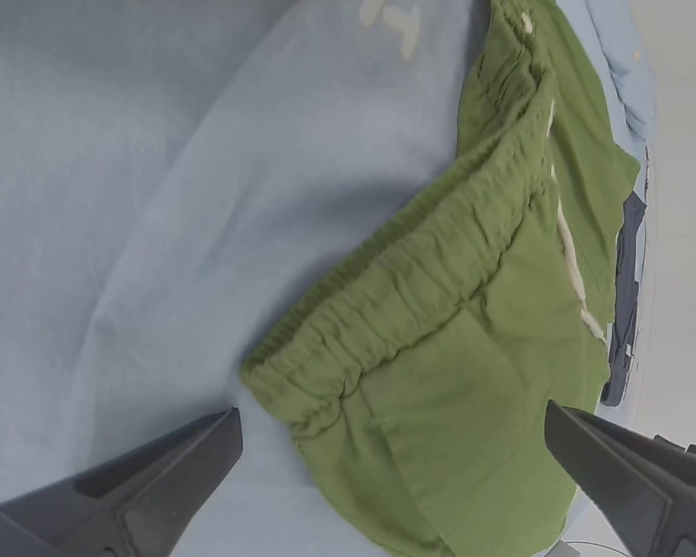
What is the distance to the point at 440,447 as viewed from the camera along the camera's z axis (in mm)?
109

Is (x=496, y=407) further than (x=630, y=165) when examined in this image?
No

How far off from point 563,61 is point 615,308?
48.0 cm

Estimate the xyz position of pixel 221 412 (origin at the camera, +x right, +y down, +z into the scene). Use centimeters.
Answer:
(-3.6, 3.7, 8.8)

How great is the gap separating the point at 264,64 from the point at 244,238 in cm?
5.2

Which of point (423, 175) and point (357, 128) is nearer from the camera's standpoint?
point (357, 128)

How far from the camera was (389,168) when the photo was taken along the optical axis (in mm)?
121

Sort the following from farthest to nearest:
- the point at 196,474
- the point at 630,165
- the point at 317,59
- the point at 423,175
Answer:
the point at 630,165 > the point at 423,175 > the point at 317,59 > the point at 196,474

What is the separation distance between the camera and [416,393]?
10.2 cm

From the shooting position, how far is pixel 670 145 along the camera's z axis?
77.2 centimetres

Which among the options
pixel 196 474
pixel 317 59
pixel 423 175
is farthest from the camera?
pixel 423 175

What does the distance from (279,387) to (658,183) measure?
1.312 meters

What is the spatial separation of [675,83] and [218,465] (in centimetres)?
168.6

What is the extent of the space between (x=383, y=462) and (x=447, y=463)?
0.025m

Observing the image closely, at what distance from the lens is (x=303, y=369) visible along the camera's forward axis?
92 mm

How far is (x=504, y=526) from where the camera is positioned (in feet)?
0.424

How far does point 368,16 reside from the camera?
105 millimetres

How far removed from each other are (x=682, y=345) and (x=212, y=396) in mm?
1101

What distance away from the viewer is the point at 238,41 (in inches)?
3.16

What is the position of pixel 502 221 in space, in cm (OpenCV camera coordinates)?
(4.8, -1.7, 9.4)

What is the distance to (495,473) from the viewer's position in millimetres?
115

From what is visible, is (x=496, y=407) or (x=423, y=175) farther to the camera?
(x=423, y=175)

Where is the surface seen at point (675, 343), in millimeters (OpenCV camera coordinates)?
(894, 208, 646)
